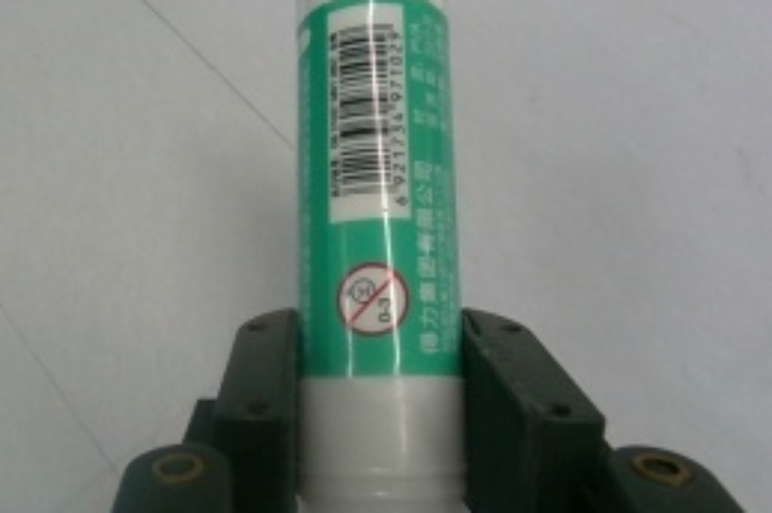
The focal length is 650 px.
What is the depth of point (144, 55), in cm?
20.4
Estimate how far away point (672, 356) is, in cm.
16.0
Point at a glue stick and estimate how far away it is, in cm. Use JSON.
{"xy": [380, 311], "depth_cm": 8.8}
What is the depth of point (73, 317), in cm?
18.0
